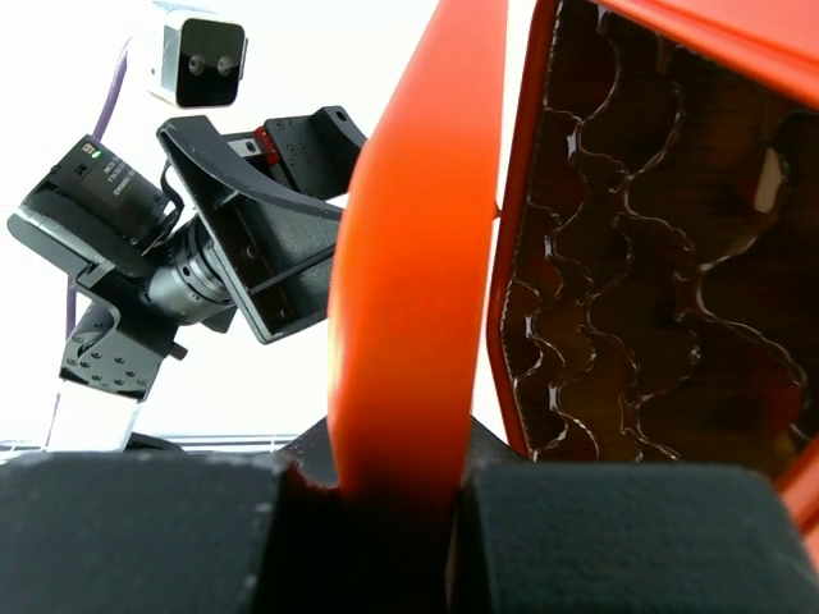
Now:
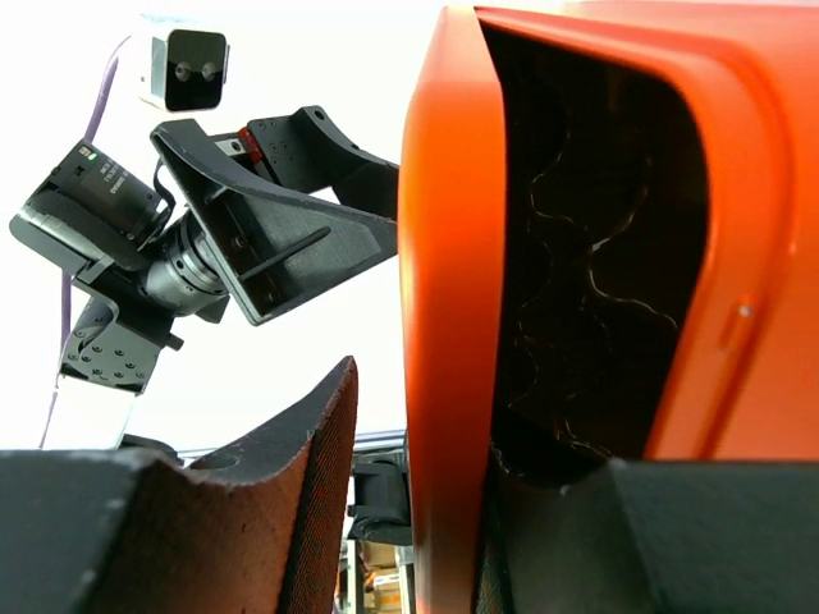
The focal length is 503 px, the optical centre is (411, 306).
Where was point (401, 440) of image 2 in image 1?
hidden
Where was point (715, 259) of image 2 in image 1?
moved
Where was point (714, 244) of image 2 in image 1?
moved
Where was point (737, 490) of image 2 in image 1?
on the gripper
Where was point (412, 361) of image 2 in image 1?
moved
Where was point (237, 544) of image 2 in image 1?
on the gripper
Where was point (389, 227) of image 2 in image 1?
hidden
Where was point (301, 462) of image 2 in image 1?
on the gripper
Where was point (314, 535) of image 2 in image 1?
on the gripper
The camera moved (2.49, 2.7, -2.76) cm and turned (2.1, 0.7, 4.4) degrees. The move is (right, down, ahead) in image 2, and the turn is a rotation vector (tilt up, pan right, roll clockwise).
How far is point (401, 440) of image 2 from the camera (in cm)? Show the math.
Match in image 1: hidden, so can't triangulate
Estimated depth ≈ 93.3 cm
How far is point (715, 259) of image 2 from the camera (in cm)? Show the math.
Match in image 1: it moved, so can't triangulate
Estimated depth ≈ 6.2 cm
